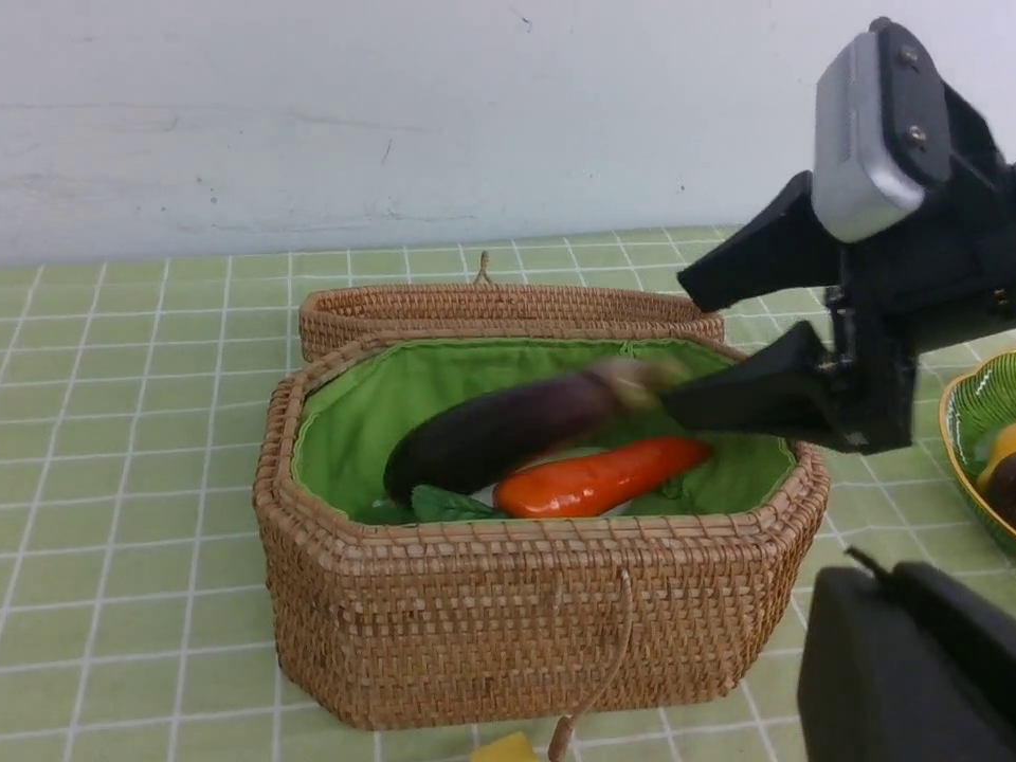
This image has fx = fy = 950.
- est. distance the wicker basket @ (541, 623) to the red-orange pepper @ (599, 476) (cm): 12
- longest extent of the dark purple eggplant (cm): 16
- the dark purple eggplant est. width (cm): 4
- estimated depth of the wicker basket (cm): 42
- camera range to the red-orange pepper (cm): 51
